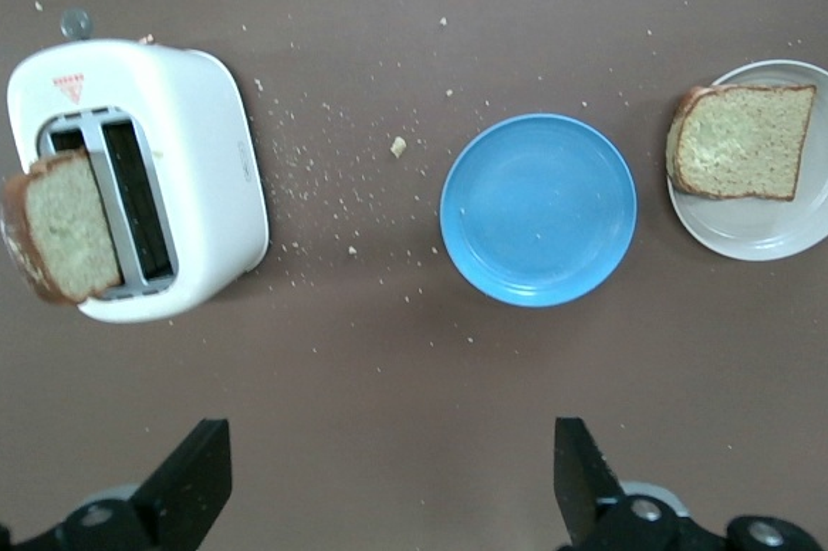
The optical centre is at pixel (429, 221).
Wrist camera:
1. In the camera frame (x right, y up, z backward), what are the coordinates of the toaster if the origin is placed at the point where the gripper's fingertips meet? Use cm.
-19.5, 14.4, -24.6
